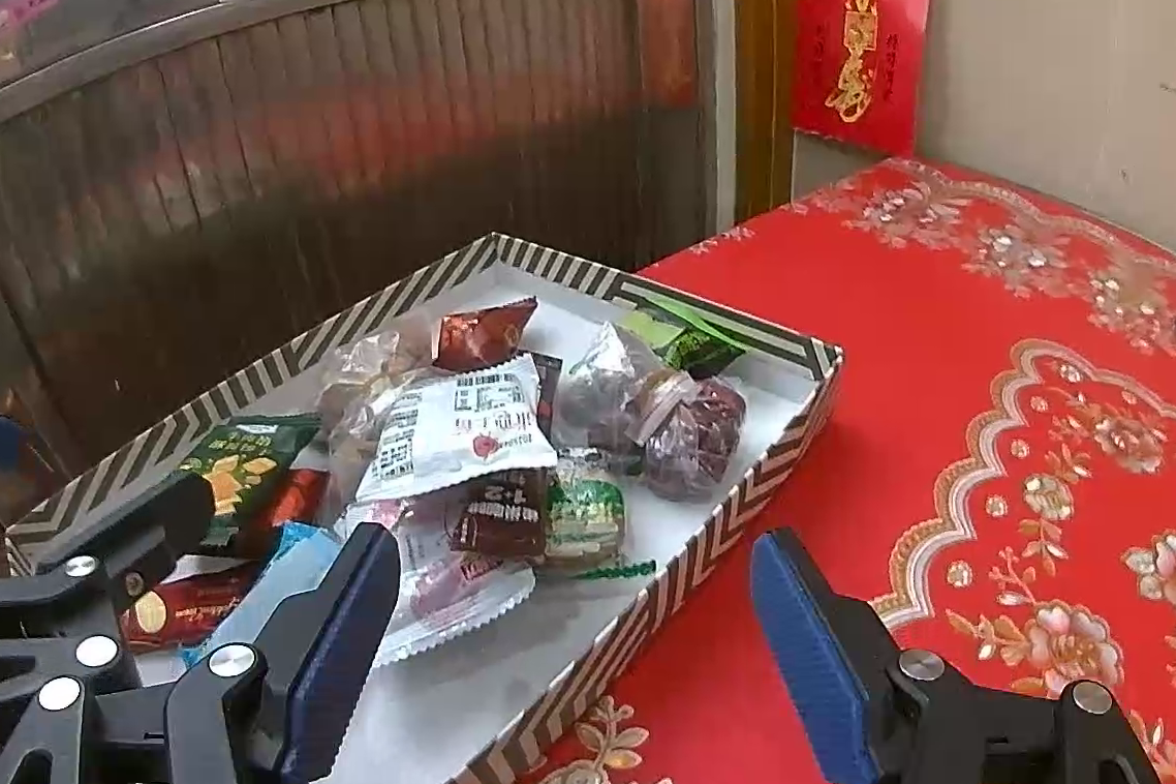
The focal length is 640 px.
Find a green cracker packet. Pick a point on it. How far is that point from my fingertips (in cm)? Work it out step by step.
Where the fingertips would meet: pixel (577, 560), depth ≈ 12.9 cm
Green cracker packet: pixel (686, 339), depth ≈ 27.4 cm
Forward = object depth - fingertip depth = 27.4 - 12.9 = 14.5 cm
Right of the fingertips ≈ 4.9 cm
Down from the fingertips ≈ -5.6 cm
Straight-line distance = sqrt(forward^2 + right^2 + down^2) = sqrt(14.5^2 + 4.9^2 + (-5.6)^2) = 16.3 cm
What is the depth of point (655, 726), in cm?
17.4
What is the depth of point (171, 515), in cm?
12.1
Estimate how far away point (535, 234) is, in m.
0.597
